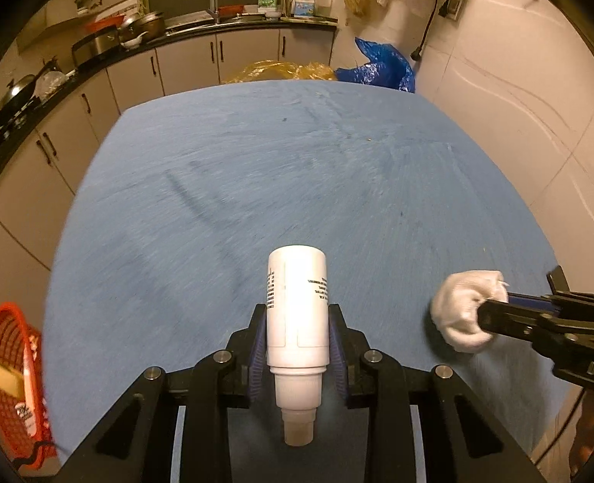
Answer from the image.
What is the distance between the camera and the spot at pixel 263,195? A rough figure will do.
~0.21 metres
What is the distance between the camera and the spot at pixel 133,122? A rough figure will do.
~0.30 metres
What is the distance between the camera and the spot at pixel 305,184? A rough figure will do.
~0.23 metres
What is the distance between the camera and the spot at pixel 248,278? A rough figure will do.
~0.17 metres
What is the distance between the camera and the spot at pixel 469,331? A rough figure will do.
~0.11 metres
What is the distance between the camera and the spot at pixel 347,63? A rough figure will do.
~1.02 metres
